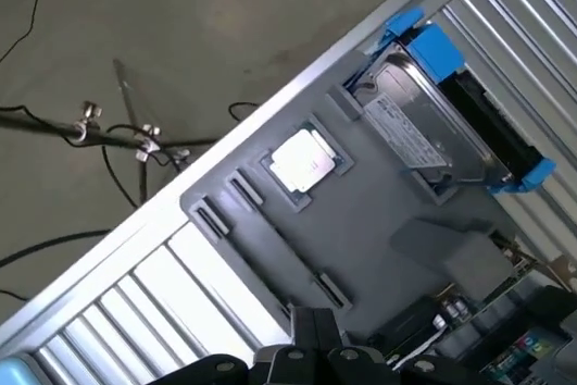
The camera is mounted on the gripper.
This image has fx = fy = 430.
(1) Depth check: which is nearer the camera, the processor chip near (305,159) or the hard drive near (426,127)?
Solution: hard drive
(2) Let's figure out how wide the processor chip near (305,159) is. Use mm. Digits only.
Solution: 53
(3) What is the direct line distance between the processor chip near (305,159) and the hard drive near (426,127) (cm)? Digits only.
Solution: 12
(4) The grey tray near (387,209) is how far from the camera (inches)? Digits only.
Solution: 15
